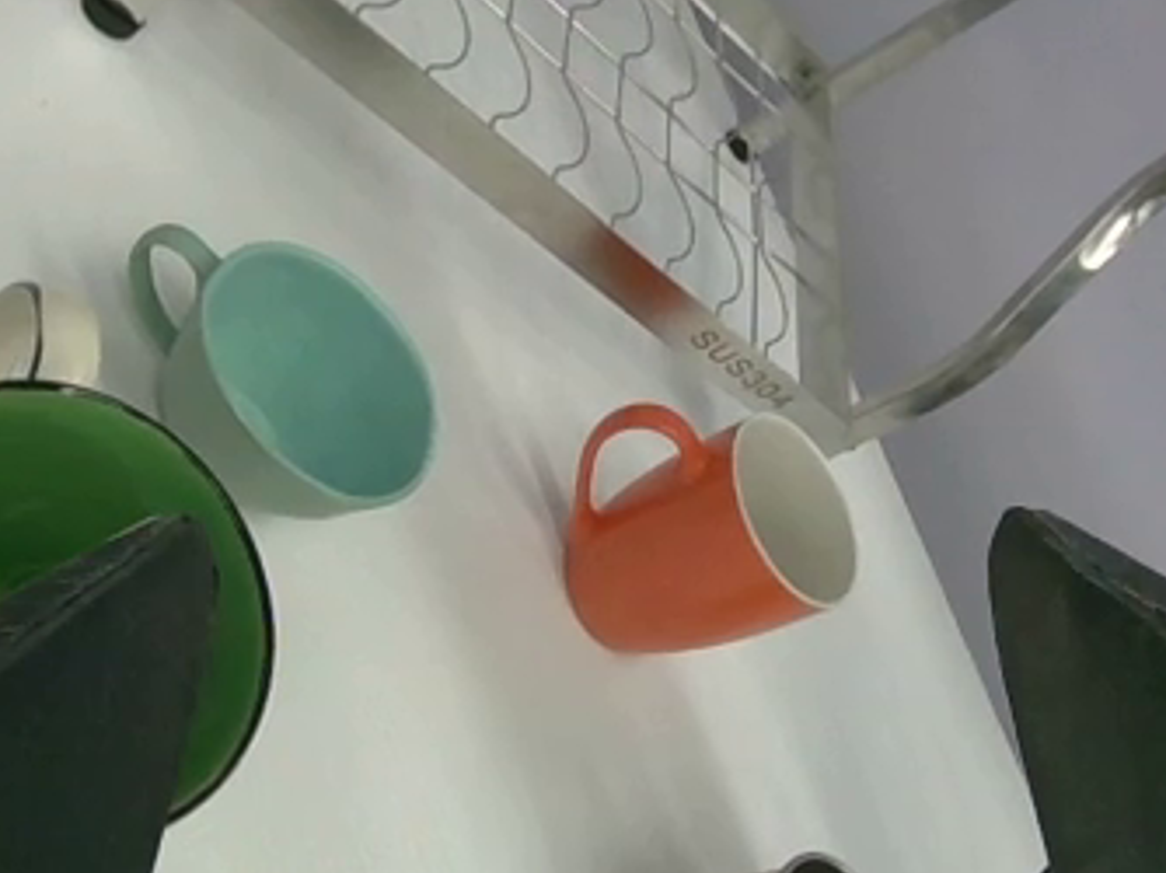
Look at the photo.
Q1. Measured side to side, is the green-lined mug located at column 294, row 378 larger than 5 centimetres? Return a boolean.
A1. True

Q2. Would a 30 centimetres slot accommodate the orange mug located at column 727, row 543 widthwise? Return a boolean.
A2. True

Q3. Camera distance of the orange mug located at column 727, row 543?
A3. From where the picture was taken, the orange mug located at column 727, row 543 is about 51.2 centimetres away.

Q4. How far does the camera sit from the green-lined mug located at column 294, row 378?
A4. The z-distance from the camera to the green-lined mug located at column 294, row 378 is 48.1 centimetres.

